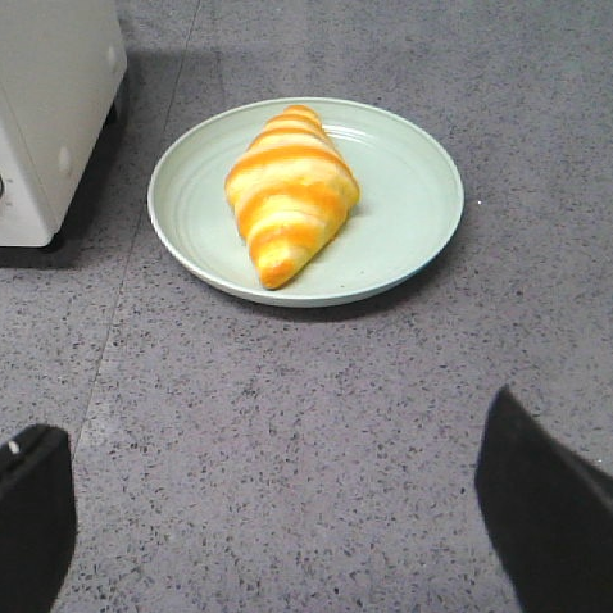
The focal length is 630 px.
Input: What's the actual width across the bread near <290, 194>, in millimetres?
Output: roughly 76 millimetres
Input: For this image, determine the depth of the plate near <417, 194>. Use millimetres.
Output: roughly 415 millimetres
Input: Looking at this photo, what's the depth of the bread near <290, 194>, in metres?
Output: roughly 0.369 metres
